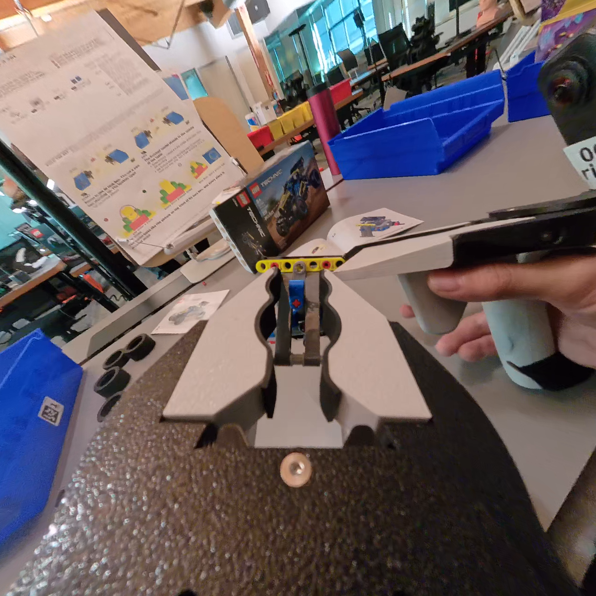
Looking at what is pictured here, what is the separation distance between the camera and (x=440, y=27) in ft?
15.920

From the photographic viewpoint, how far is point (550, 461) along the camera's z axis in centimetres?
14.9

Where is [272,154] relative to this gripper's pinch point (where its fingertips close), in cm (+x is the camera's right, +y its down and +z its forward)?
(-19.8, -108.6, 176.1)

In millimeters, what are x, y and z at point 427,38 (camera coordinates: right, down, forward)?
(1289, -2589, 2493)

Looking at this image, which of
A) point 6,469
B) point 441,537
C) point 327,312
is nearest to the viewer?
point 441,537

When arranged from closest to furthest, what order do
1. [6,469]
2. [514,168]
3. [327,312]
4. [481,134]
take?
1. [327,312]
2. [6,469]
3. [514,168]
4. [481,134]

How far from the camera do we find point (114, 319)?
0.611 m

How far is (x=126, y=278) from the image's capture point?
83.0cm

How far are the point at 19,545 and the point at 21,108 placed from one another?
64.6 centimetres

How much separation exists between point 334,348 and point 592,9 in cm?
81.2

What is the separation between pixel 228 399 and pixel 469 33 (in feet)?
13.577

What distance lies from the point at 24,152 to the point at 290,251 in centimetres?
48.9

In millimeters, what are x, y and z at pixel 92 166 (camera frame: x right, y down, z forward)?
(-377, -240, 457)

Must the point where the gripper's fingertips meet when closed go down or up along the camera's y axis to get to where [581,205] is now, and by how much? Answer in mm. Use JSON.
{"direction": "up", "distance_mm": 29}

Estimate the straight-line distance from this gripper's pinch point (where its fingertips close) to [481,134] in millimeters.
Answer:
594

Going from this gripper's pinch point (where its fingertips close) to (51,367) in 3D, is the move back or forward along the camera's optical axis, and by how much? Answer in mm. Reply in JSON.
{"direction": "forward", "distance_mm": 250}

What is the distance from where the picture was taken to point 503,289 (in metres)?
0.120

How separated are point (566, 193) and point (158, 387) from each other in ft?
1.521

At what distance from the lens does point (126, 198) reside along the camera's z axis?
1.543 ft

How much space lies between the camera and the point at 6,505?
24.3cm

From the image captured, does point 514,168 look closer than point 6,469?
No

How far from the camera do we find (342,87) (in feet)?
6.415

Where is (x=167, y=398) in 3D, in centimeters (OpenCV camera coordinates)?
(-3.5, 2.7, 6.8)

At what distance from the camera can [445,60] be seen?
257.7cm

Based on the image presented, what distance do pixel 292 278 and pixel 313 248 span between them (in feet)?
0.973

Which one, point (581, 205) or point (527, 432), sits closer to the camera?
point (581, 205)

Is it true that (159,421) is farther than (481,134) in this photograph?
No
